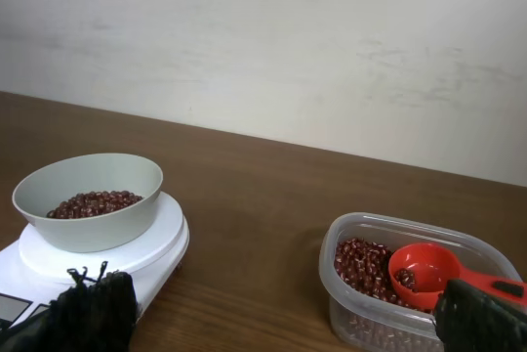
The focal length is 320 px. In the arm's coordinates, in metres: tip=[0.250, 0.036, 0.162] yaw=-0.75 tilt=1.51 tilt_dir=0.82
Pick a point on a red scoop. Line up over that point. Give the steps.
Red scoop: pixel (433, 263)
Spot straight below the gripper: below the image
Error right in the image ~ 0.143 m
Error up in the image ~ 0.154 m
Image right, in the arm's axes = (cos(yaw), sin(yaw)) = (cos(-0.75), sin(-0.75)) = (0.732, -0.682)
Image up, in the arm's axes = (-sin(yaw), cos(yaw)) = (0.682, 0.732)
Move = error right * image right + error up * image up = 0.143 * (0.732, -0.682) + 0.154 * (0.682, 0.732) = (0.210, 0.015) m
Target = tip + move = (0.250, 0.036) + (0.210, 0.015) = (0.460, 0.051) m
Length of the move = sqrt(0.210**2 + 0.015**2) = 0.211 m
Lined up already (within 0.02 m)? 0.211 >= 0.02, so no
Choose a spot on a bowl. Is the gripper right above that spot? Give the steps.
Bowl: pixel (110, 171)
Spot straight below the gripper: below the image
Error right in the image ~ -0.192 m
Error up in the image ~ 0.238 m
Image right, in the arm's axes = (cos(yaw), sin(yaw)) = (cos(-0.75), sin(-0.75)) = (0.732, -0.682)
Image up, in the arm's axes = (-sin(yaw), cos(yaw)) = (0.682, 0.732)
Move = error right * image right + error up * image up = -0.192 * (0.732, -0.682) + 0.238 * (0.682, 0.732) = (0.022, 0.305) m
Target = tip + move = (0.250, 0.036) + (0.022, 0.305) = (0.272, 0.341) m
Length of the move = sqrt(0.022**2 + 0.305**2) = 0.306 m
Lined up (within 0.02 m)? 0.306 >= 0.02, so no
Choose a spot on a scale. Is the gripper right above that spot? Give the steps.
Scale: pixel (25, 278)
Spot straight below the gripper: below the image
Error right in the image ~ -0.216 m
Error up in the image ~ 0.126 m
Image right, in the arm's axes = (cos(yaw), sin(yaw)) = (cos(-0.75), sin(-0.75)) = (0.732, -0.682)
Image up, in the arm's axes = (-sin(yaw), cos(yaw)) = (0.682, 0.732)
Move = error right * image right + error up * image up = -0.216 * (0.732, -0.682) + 0.126 * (0.682, 0.732) = (-0.072, 0.240) m
Target = tip + move = (0.250, 0.036) + (-0.072, 0.240) = (0.178, 0.276) m
Length of the move = sqrt((-0.072)**2 + 0.240**2) = 0.251 m
Lined up (within 0.02 m)? 0.251 >= 0.02, so no
